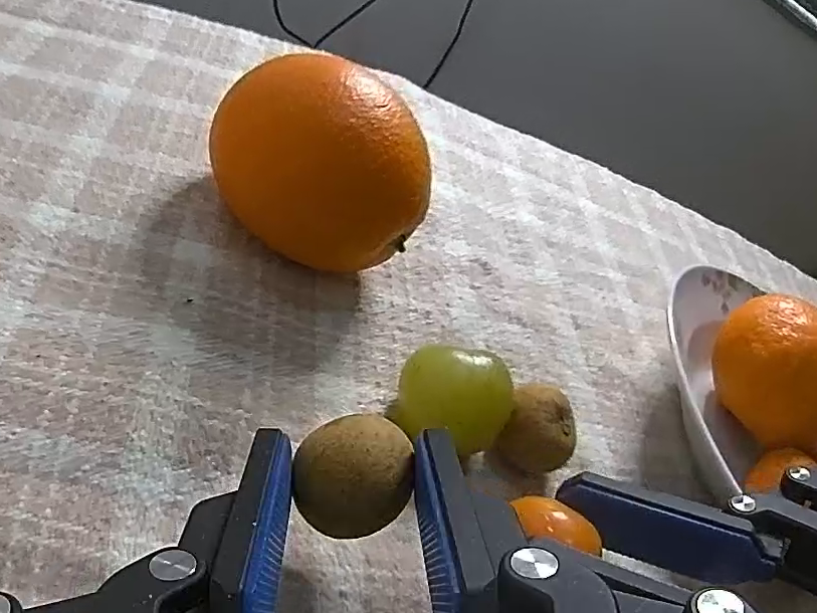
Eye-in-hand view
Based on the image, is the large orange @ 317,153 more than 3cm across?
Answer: yes
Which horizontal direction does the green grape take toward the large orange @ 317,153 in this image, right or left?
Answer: left
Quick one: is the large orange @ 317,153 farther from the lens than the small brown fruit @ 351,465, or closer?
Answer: farther
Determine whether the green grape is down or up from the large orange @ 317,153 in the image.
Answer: down
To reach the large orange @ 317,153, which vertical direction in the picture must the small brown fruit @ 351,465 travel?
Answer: up
